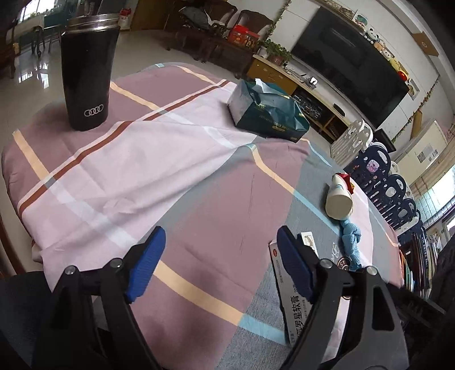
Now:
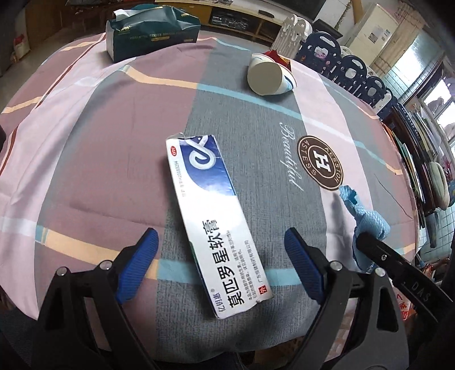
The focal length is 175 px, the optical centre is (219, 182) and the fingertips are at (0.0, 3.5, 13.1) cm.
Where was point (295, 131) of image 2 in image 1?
[339, 251]
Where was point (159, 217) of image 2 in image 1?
[253, 286]
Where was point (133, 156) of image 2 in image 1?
[247, 238]
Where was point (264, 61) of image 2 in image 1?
[344, 193]
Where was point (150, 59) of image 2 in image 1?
[270, 147]
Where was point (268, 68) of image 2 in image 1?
[345, 201]
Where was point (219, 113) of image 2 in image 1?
[303, 223]
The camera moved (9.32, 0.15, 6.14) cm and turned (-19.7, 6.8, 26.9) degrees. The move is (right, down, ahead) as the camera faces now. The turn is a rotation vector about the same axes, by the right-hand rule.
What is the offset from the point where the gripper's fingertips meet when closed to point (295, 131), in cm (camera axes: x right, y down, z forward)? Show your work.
Same point in image 1: (339, 251)
Lens distortion: too large to triangulate
Depth by eye ≈ 20.9 cm
Right of the camera ≈ 9.9 cm
Down from the camera ≈ -6.8 cm
From the fingertips = (right, down, depth) - fingertips = (9.9, -6.8, 20.9) - (0.0, 3.5, 13.1) = (9.9, -10.3, 7.8) cm
Between the fingers? no
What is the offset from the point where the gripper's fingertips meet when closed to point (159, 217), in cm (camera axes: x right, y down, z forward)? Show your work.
Same point in image 1: (253, 286)
Lens distortion: too large to triangulate
Depth by eye ≈ 12.4 cm
Right of the camera ≈ -4.5 cm
Down from the camera ≈ 2.6 cm
From the fingertips = (right, down, depth) - fingertips = (-4.5, 2.6, 12.4) - (0.0, 3.5, 13.1) = (-4.5, -0.9, -0.7) cm
Between the fingers? maybe
